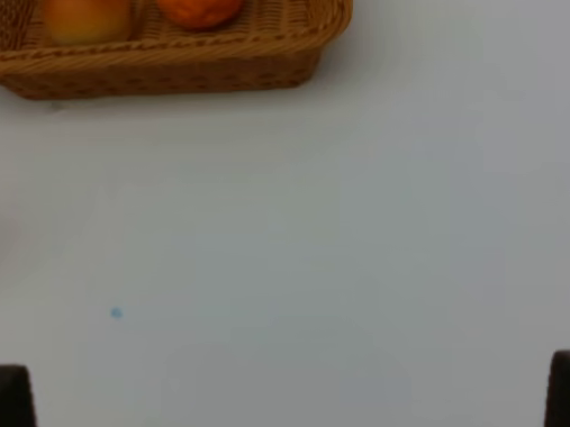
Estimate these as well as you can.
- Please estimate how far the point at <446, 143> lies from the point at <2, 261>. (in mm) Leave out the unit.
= 313
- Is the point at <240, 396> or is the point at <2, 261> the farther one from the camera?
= point at <2, 261>
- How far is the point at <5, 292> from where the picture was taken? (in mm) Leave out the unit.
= 433
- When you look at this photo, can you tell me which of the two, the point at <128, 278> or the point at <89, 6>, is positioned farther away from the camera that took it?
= point at <89, 6>
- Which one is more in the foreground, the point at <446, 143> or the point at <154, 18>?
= point at <446, 143>
